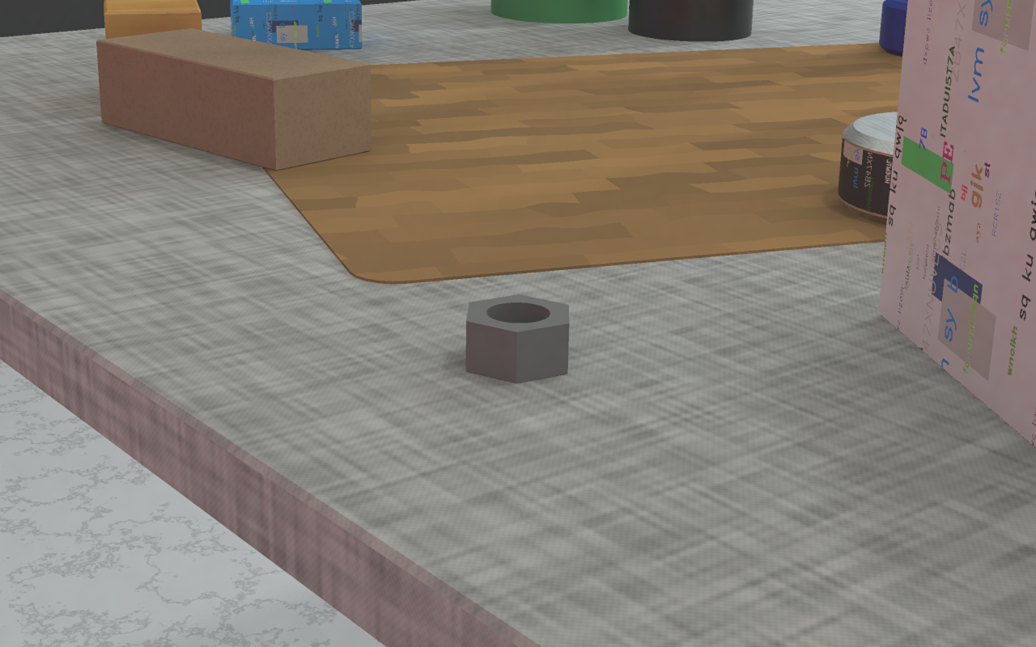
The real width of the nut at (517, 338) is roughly 32mm.
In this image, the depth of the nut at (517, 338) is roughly 496mm.
